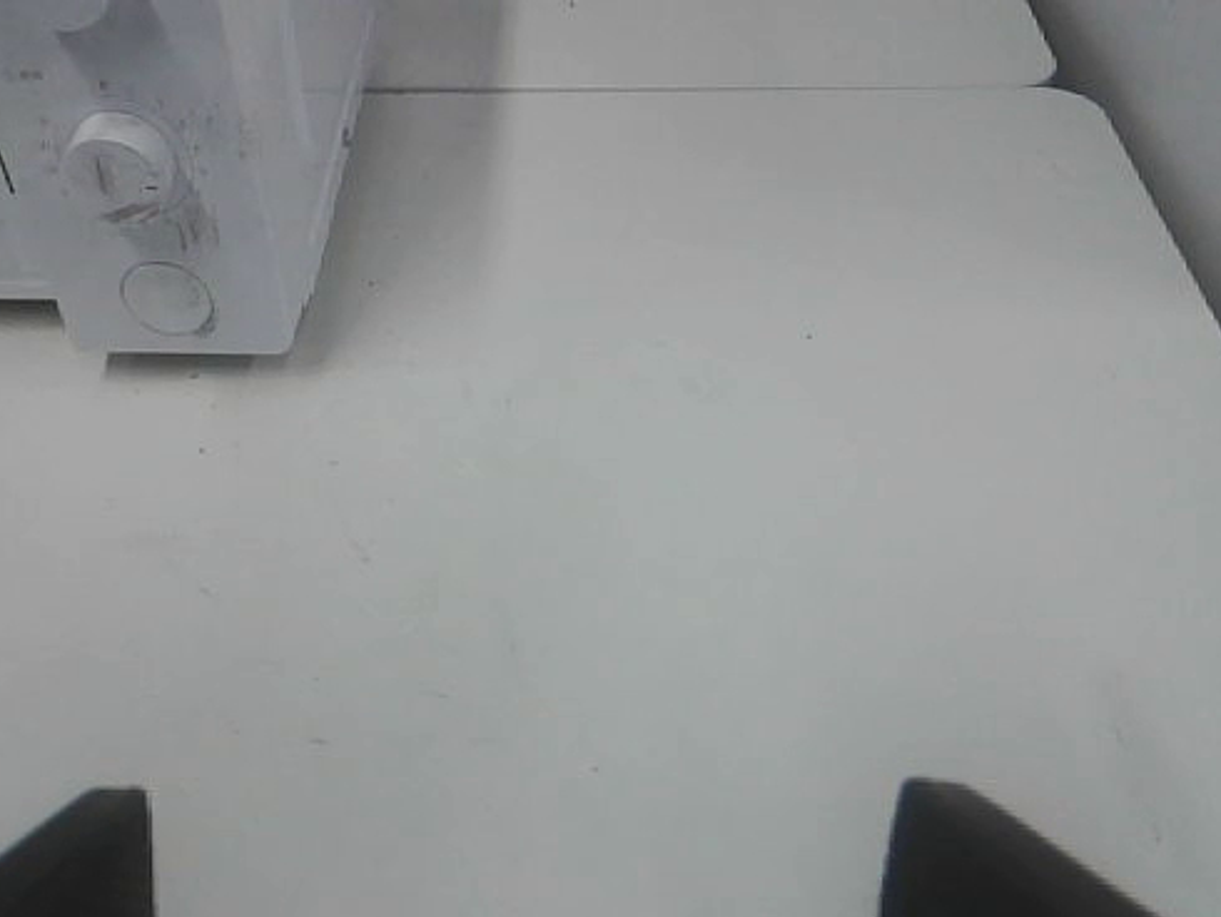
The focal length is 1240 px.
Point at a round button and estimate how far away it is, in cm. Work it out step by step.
Location: (165, 297)
Edges: (125, 299), (210, 299)
Size in the image = 210 − 125 = 85 px
Physical size ≈ 3.4 cm
Distance from the camera = focal length × physical size ÷ size in the image = 1240 × 3.4 ÷ 85 = 49.6 cm
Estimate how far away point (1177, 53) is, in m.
0.622
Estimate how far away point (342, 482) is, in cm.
49.6
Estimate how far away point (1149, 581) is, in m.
0.453
